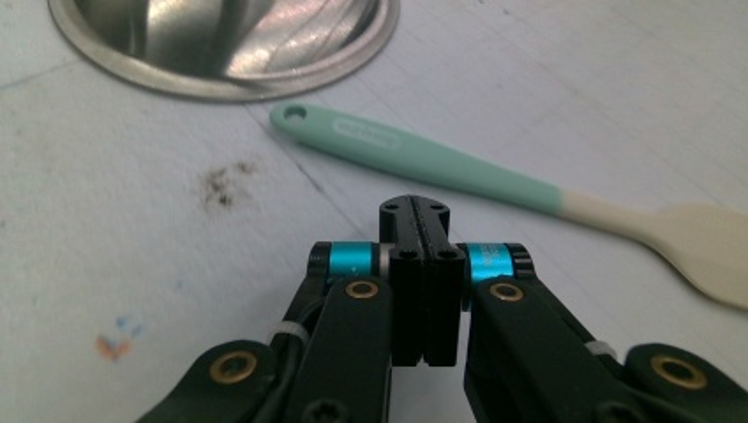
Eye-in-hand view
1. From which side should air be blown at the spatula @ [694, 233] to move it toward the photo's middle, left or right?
right
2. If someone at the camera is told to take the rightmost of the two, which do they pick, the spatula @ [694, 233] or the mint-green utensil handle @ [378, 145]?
the spatula
